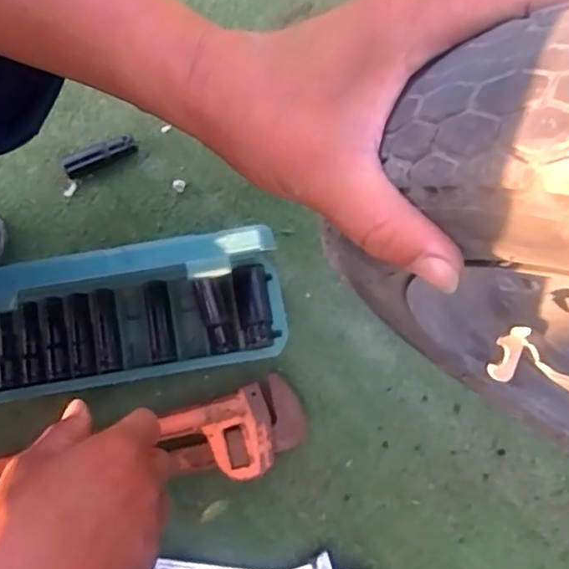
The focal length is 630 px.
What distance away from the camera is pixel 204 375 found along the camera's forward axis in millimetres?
614

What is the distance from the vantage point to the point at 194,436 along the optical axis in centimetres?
59.4

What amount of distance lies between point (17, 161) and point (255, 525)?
0.450 metres

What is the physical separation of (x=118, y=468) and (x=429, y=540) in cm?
37.5

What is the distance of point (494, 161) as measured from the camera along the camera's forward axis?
0.182 m

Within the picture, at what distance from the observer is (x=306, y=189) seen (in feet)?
0.764

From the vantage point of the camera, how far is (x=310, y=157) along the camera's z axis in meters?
0.229

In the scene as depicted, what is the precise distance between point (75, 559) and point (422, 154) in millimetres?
245

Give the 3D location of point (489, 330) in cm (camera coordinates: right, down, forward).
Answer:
(13.6, 3.0, 42.3)

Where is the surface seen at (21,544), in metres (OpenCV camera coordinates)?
(-0.122, 0.121, 0.293)

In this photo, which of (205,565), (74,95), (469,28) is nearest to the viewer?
(469,28)

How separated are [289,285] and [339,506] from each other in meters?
0.217

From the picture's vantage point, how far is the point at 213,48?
0.253 m

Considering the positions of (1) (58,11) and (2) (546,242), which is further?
(1) (58,11)

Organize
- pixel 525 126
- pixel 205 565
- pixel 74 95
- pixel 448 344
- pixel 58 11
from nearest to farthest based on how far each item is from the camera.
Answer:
pixel 525 126
pixel 58 11
pixel 448 344
pixel 205 565
pixel 74 95

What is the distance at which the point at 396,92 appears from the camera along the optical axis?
0.228m

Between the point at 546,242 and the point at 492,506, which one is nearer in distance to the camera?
the point at 546,242

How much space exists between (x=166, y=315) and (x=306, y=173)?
1.342 ft

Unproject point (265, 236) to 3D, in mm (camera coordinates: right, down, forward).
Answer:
(-16, -41, 530)

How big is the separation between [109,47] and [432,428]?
0.483 m

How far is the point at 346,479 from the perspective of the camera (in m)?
0.612

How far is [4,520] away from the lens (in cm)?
30.1

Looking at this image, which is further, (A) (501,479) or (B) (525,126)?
(A) (501,479)
